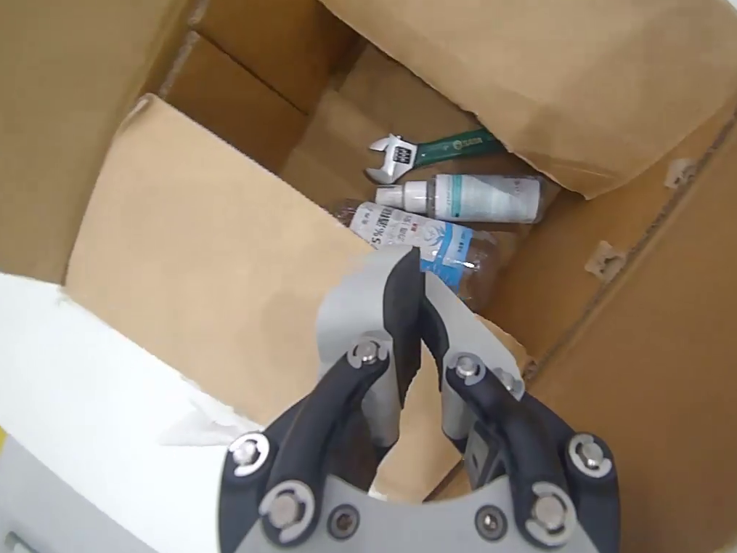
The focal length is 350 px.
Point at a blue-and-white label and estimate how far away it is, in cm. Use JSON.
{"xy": [444, 243], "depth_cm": 26.5}
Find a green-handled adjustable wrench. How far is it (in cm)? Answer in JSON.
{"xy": [402, 155], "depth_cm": 30.8}
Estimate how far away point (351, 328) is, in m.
0.093
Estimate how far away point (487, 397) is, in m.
0.083
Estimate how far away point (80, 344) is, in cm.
36.3
